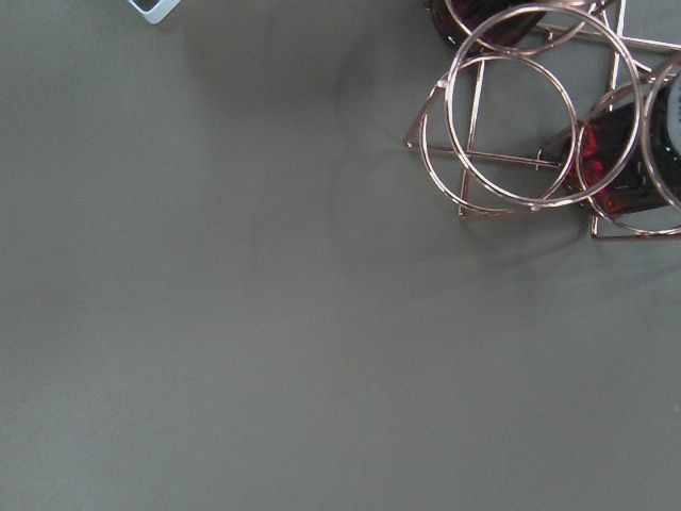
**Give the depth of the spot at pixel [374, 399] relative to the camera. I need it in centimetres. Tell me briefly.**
I'd say 33.1 cm.

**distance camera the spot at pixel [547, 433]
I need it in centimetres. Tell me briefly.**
Maybe 33.4 cm.

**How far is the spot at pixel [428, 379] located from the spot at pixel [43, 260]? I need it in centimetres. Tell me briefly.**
approx 26.7 cm

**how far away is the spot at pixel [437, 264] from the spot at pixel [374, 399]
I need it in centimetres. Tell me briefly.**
They're about 10.0 cm apart.

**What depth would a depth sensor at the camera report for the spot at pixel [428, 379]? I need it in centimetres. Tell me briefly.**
I'd say 33.1 cm.

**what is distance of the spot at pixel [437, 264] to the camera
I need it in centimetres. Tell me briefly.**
The spot at pixel [437, 264] sits about 33.0 cm away.

